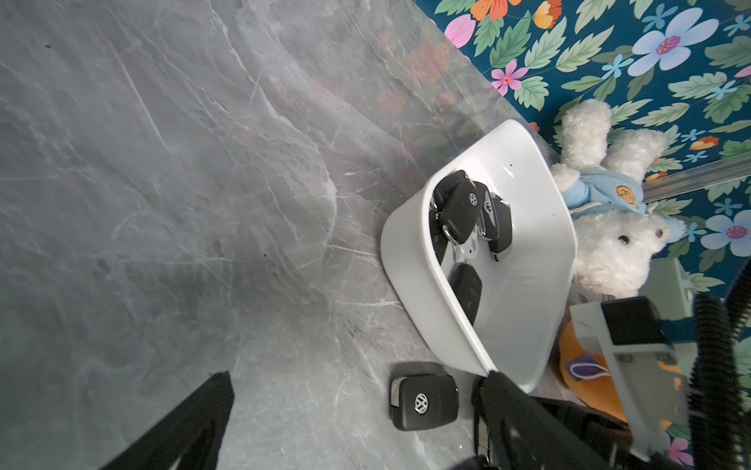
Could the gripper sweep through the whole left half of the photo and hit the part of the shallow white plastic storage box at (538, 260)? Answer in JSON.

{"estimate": "no"}

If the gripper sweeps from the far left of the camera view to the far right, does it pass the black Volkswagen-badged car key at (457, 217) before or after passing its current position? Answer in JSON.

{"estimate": "after"}

